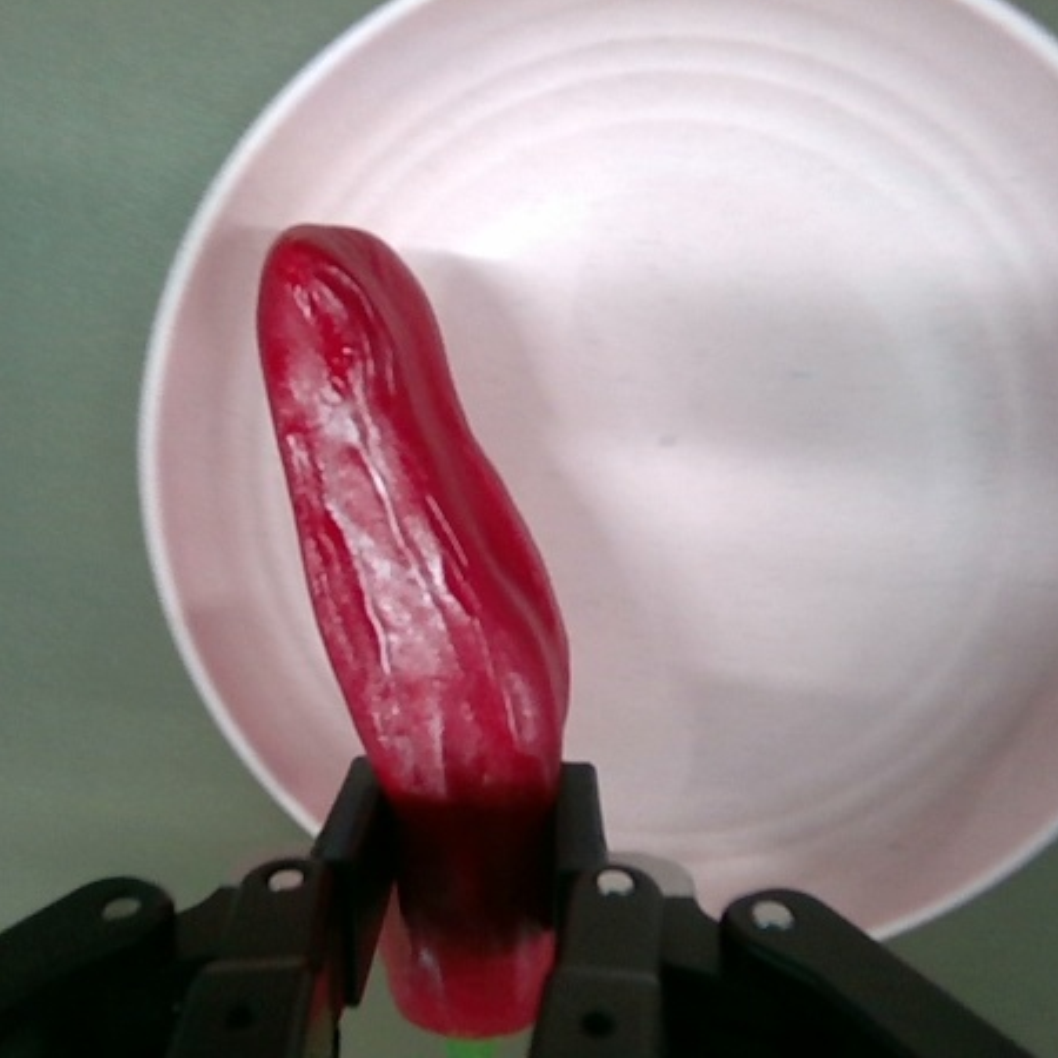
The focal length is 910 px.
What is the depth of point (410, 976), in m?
0.143
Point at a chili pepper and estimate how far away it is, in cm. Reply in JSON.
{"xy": [440, 628], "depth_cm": 12.8}
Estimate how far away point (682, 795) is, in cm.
20.0
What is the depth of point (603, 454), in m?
0.186
